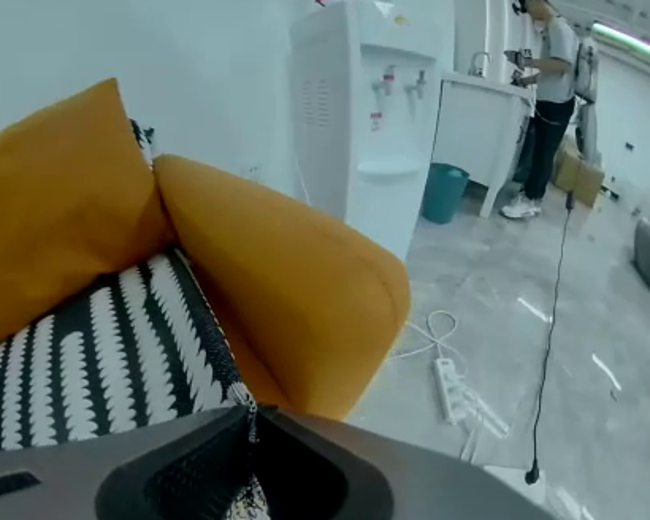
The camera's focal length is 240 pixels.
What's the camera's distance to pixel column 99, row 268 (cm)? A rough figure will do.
around 34cm
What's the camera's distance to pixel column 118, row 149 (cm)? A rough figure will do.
around 34cm
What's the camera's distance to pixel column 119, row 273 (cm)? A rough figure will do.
around 38cm
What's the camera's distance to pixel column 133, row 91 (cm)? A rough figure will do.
around 42cm
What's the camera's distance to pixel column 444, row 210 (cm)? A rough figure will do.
around 153cm
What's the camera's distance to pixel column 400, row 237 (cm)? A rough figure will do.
around 92cm
